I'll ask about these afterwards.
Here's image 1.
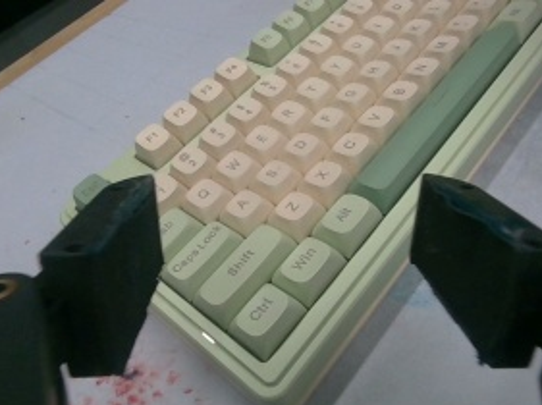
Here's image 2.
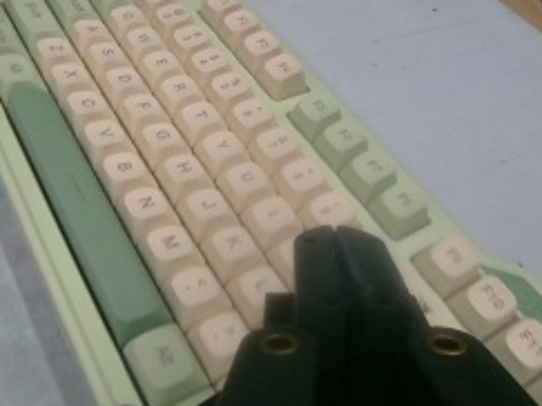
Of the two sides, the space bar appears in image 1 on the right.
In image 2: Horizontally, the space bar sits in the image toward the left.
